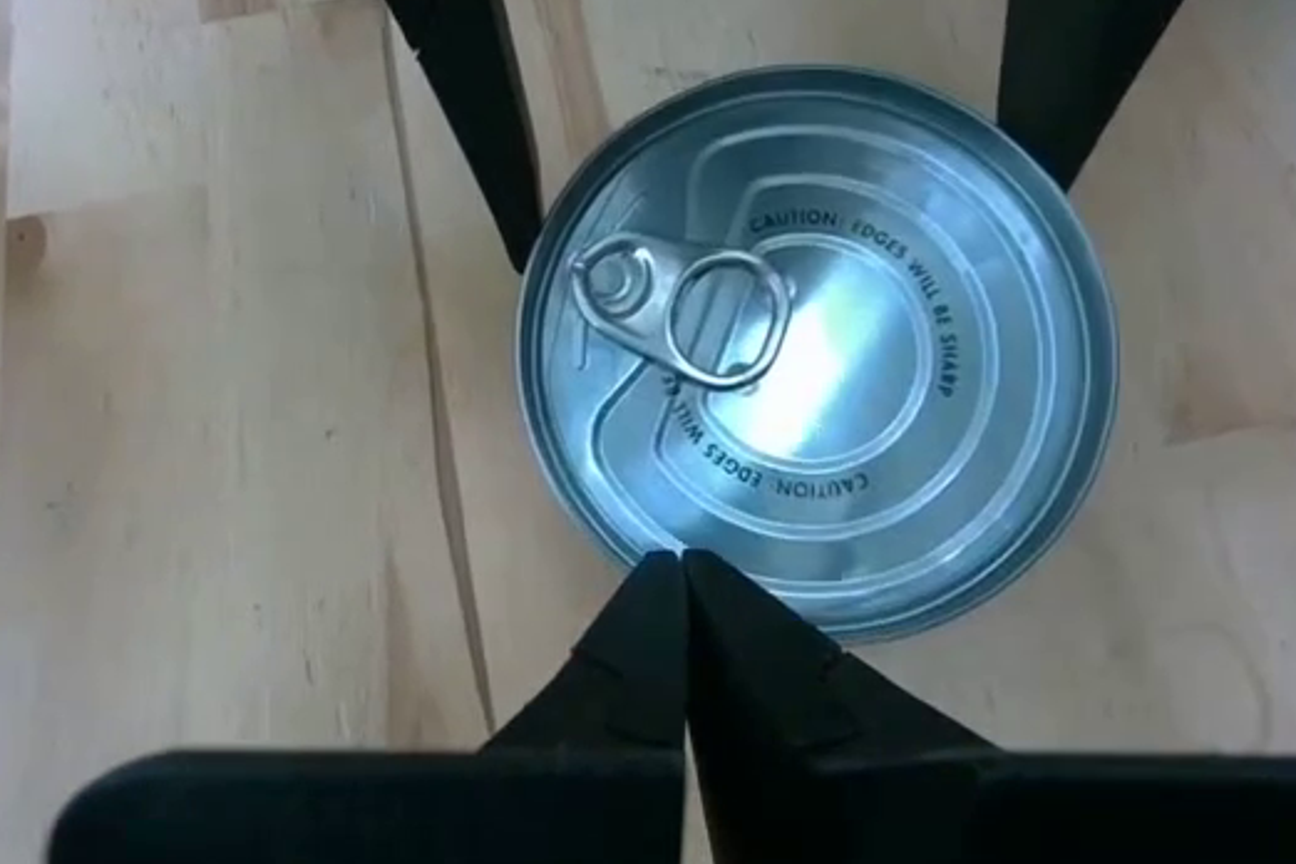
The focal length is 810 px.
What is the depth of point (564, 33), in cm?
17.9
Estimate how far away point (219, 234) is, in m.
0.166
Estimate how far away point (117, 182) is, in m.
0.171
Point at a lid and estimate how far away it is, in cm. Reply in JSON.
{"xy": [815, 361], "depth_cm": 11.3}
